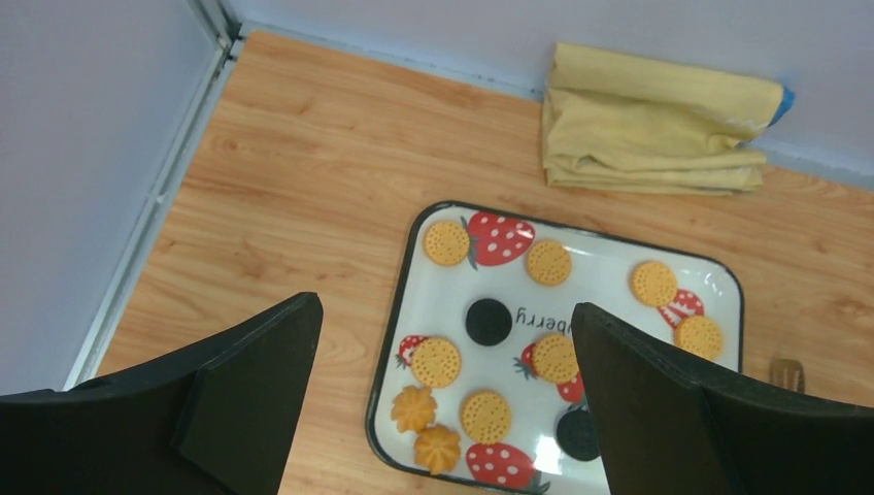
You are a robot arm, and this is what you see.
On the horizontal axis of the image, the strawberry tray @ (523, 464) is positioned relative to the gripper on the right.
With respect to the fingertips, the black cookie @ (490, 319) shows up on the right side of the frame.
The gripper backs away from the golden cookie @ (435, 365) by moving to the right.
